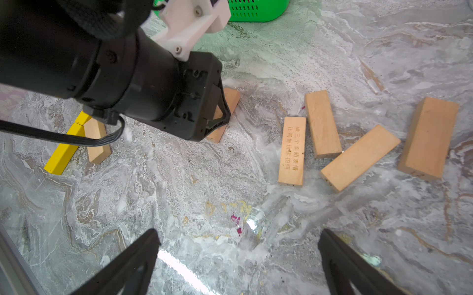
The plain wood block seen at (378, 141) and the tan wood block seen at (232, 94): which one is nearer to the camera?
plain wood block
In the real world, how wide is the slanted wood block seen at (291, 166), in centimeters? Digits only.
2.4
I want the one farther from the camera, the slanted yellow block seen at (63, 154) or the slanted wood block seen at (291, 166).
slanted yellow block
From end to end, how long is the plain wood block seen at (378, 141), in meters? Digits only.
0.077
